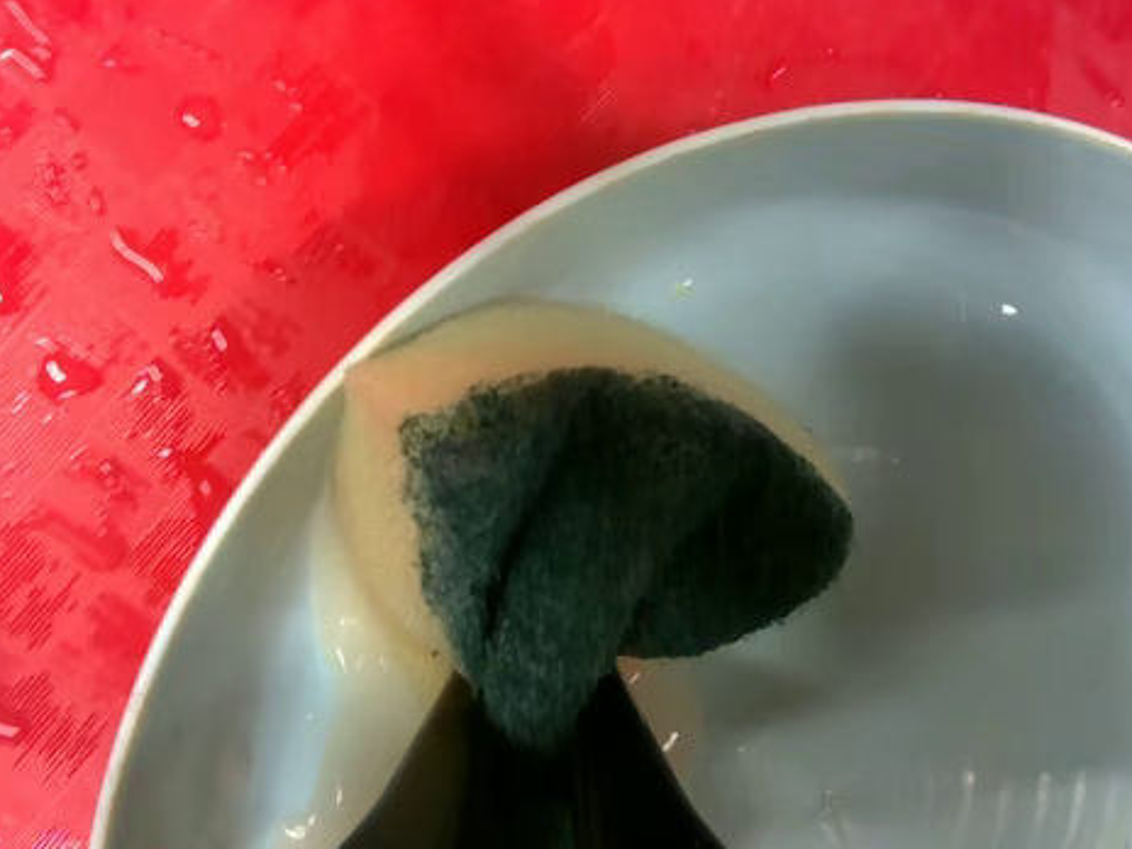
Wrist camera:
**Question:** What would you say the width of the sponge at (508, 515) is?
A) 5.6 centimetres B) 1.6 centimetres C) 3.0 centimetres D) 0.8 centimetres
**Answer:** A)

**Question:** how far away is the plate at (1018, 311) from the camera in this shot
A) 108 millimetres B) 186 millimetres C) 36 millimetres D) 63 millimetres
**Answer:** A)

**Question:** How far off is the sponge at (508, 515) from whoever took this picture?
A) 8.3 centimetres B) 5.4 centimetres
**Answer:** A)

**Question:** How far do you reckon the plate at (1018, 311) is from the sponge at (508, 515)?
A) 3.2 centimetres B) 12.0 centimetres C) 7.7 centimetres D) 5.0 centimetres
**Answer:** C)

